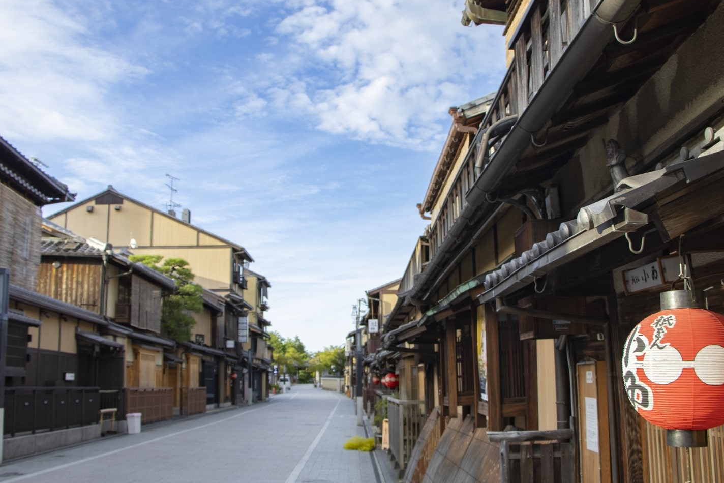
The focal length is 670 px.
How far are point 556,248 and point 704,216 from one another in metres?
1.10

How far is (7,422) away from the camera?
18349 millimetres

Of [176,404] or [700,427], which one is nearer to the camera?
[700,427]

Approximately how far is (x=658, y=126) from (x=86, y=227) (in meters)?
51.6

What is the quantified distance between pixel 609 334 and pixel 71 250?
1118 inches

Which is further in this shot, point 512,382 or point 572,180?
point 512,382

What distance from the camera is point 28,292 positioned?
20.9 m

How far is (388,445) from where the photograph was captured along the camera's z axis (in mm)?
19401

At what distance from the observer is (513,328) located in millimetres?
9112

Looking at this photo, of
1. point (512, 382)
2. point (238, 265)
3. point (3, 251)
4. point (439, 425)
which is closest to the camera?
point (512, 382)

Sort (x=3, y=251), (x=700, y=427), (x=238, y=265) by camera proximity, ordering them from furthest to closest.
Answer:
(x=238, y=265) > (x=3, y=251) > (x=700, y=427)

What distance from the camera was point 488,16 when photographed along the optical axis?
11.7 meters

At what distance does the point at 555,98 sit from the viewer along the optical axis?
15.2 ft

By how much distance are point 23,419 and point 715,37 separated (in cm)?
2005

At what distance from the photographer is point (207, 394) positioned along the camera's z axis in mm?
47778

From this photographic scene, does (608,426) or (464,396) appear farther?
(464,396)

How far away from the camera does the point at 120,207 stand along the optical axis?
52.1 m

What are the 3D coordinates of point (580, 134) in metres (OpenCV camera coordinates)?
(2.10, -1.02, 6.45)

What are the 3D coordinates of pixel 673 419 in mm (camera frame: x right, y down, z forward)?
(1604, 917, 3404)

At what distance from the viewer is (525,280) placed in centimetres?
518

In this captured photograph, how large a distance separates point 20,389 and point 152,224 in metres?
35.2

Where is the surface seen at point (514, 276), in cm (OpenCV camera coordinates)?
(124, 29, 542)

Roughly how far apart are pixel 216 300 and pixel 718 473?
49.0 meters
